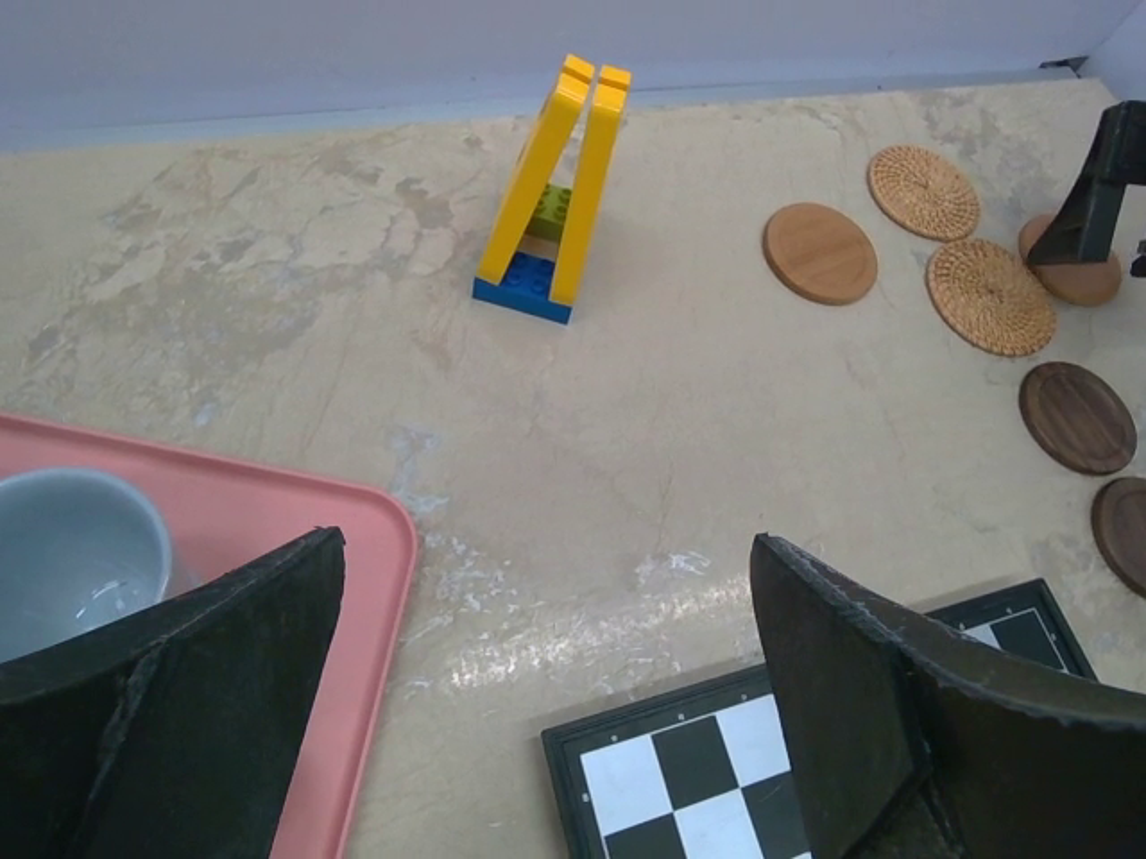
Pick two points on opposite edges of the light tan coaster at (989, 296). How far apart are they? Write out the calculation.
True size ~ 10.7 cm
Opposite edges: (940, 248), (1040, 348)
Apparent size = sqrt((1040 - 940)**2 + (348 - 248)**2) = 141 px
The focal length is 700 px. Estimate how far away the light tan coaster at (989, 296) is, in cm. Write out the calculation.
Distance from the camera = focal length * true size / apparent size = 700 * 10.7 / 141 = 53.1 cm
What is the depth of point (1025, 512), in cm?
46.2
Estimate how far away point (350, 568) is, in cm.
36.2
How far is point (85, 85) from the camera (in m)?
0.44
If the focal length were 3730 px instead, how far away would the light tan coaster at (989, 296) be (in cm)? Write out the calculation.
Distance from the camera = focal length * true size / apparent size = 3730 * 10.7 / 141 = 283.1 cm
